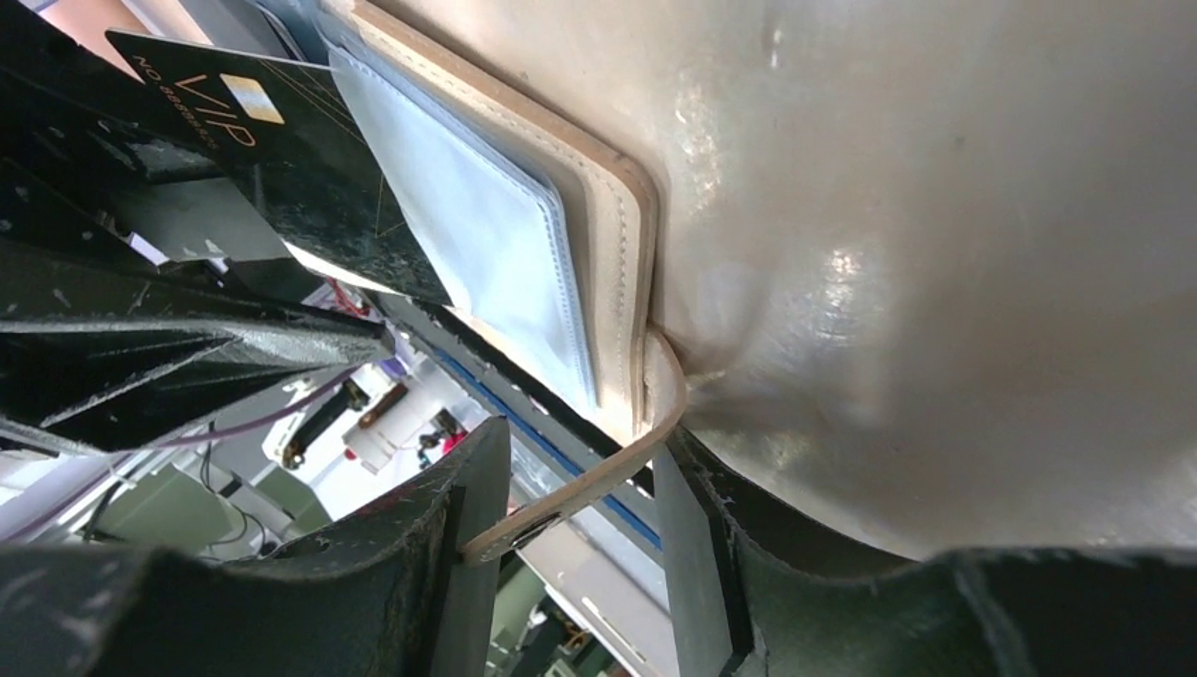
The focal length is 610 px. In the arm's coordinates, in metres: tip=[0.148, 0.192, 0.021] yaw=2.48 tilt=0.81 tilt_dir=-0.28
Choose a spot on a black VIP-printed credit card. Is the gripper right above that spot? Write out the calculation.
Black VIP-printed credit card: at (260, 106)
Spot straight below the gripper: (609, 401)
Gap right in the image: about -0.091 m
Gap up in the image: about 0.044 m
Image right, in the arm's axes = (cos(yaw), sin(yaw)) = (cos(2.48), sin(2.48)) = (-0.789, 0.614)
Image up, in the arm's axes = (-sin(yaw), cos(yaw)) = (-0.614, -0.789)
Move = gap right * image right + gap up * image up = -0.091 * (-0.789, 0.614) + 0.044 * (-0.614, -0.789) = (0.045, -0.091) m
New position = tip + move = (0.148, 0.192) + (0.045, -0.091) = (0.193, 0.101) m
Length of the move = sqrt(0.045^2 + (-0.091)^2) = 0.102 m
Lined up (within 0.02 m)? 0.102 >= 0.02, so no
